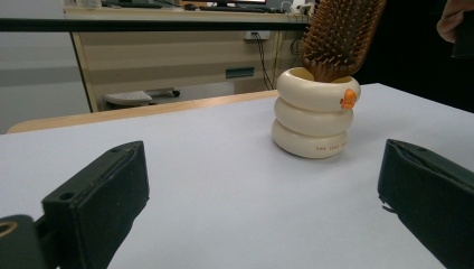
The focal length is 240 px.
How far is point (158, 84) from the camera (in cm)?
142.6
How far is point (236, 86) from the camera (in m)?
2.17
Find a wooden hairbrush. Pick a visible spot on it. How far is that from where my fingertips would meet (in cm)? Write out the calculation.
Where the fingertips would meet: at (258, 150), depth ≈ 11.4 cm
Wooden hairbrush: at (338, 37), depth ≈ 29.6 cm
Forward = object depth - fingertip depth = 29.6 - 11.4 = 18.2 cm
Right of the fingertips ≈ 11.4 cm
Down from the fingertips ≈ -12.6 cm
Total distance = √(forward² + right² + down²) = √(18.2² + 11.4² + (-12.6)²) = 24.9 cm
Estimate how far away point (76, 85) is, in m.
1.20
